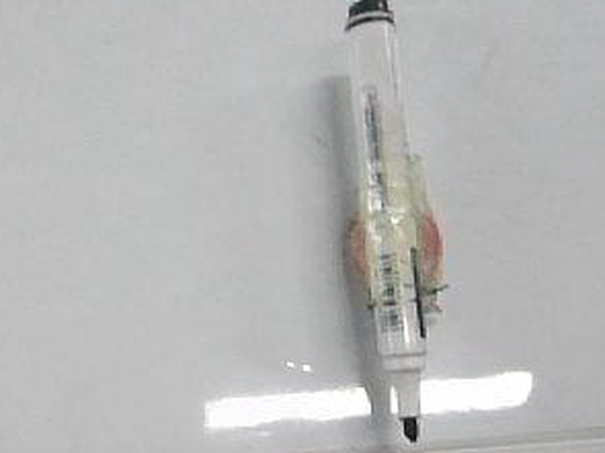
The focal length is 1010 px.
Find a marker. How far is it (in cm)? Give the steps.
Position in the image: (386, 197)
Edge pixels: (359, 222), (419, 217)
Apparent size = sqrt((419 - 359)^2 + (222 - 217)^2) = 60 px
Actual size: about 1.8 cm
Distance from the camera = focal length * actual size / apparent size = 1010 * 1.8 / 60 = 30.3 cm
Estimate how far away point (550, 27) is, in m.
0.343
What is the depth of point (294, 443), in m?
0.322
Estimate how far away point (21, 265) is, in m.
0.326
